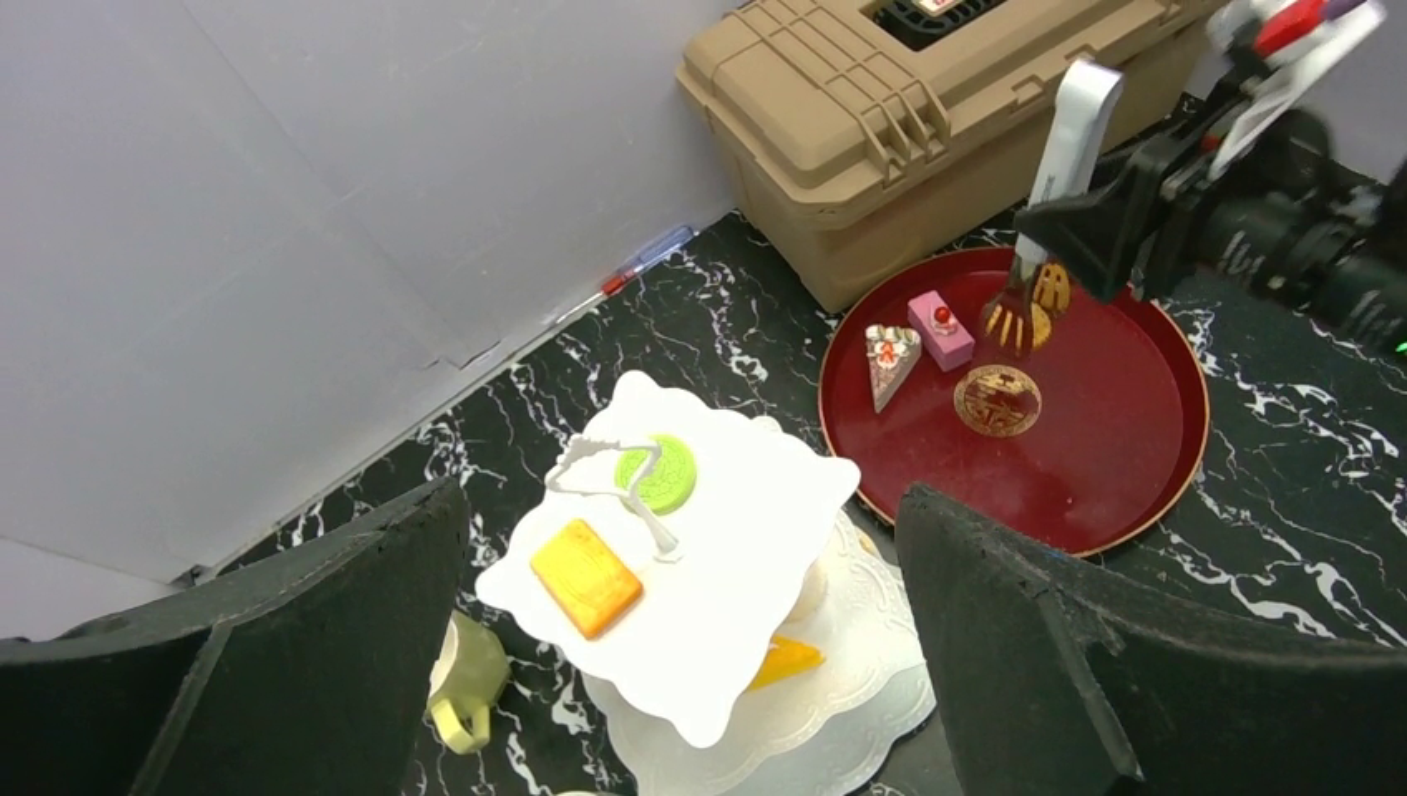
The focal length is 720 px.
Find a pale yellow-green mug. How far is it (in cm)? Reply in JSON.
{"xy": [468, 680], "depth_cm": 53.3}
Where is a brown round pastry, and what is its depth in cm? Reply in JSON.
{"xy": [1041, 327], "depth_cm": 51.1}
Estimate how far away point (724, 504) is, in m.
0.361
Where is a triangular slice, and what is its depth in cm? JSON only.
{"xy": [890, 362], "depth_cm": 62.2}
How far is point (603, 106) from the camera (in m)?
0.671
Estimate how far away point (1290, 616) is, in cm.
49.3
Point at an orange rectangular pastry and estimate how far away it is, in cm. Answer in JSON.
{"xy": [584, 577], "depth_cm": 35.2}
